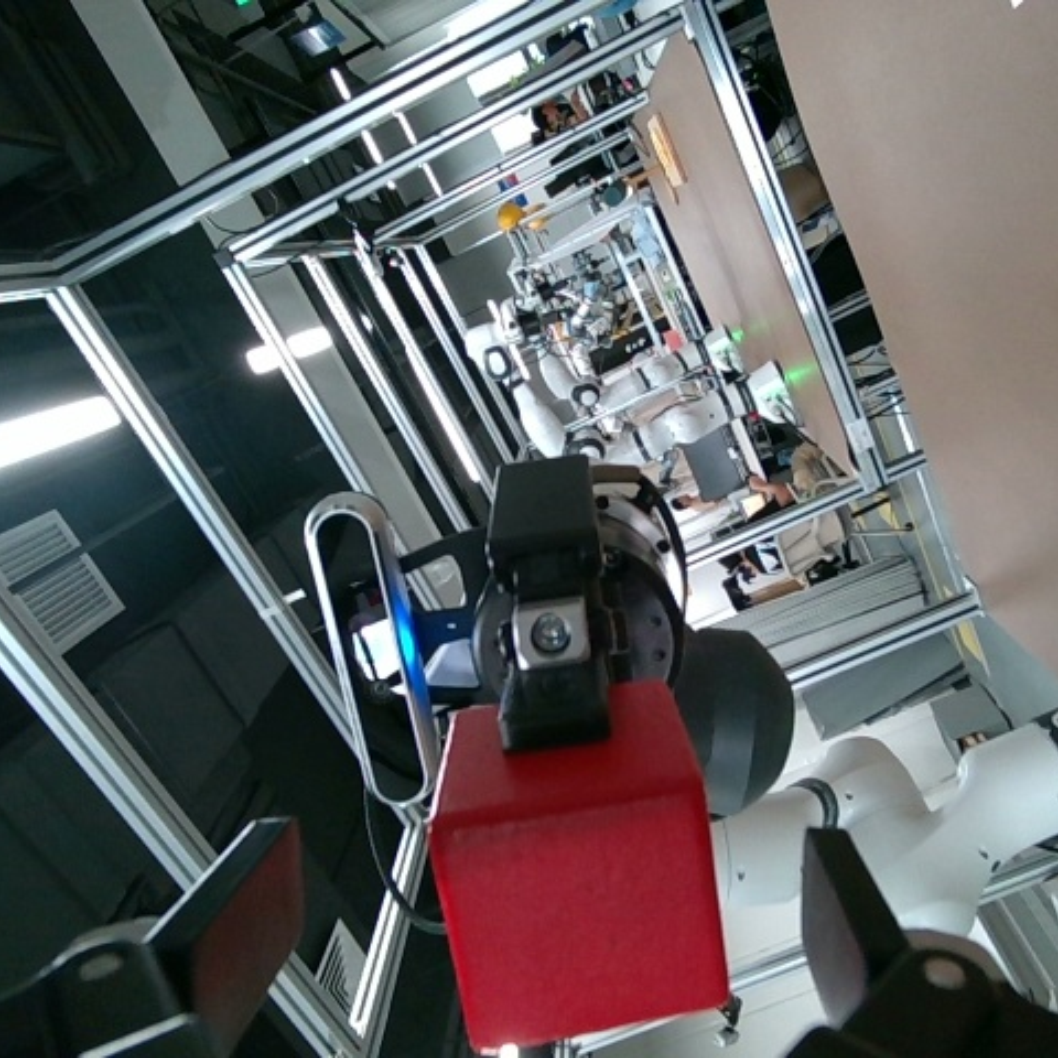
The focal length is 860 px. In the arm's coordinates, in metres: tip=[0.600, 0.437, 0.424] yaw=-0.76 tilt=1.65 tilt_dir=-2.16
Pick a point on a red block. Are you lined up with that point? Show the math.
Red block: pixel (576, 882)
Going straight down, the gripper lands at: (613, 820)
Error right in the picture: about 0.006 m, ignoring height (the point only appears left of the landing spot because of the viewpoint)
Error up in the picture: about 0.006 m, ignoring height (the point only appears below the landing spot because of the viewpoint)
Picture right, in the arm's axes = (cos(yaw), sin(yaw)) = (cos(-0.76), sin(-0.76)) = (0.725, -0.689)
Picture up, in the arm's axes = (-sin(yaw), cos(yaw)) = (0.689, 0.725)
Move = error right * picture right + error up * picture up = 0.006 * (0.725, -0.689) + 0.006 * (0.689, 0.725) = (0.008, 0.000) m
Goal = tip + move = (0.600, 0.437) + (0.008, 0.000) = (0.608, 0.437) m
Distance to move = sqrt(0.008^2 + 0.000^2) = 0.008 m
Lined up (within 0.02 m)? 0.008 < 0.02, so yes
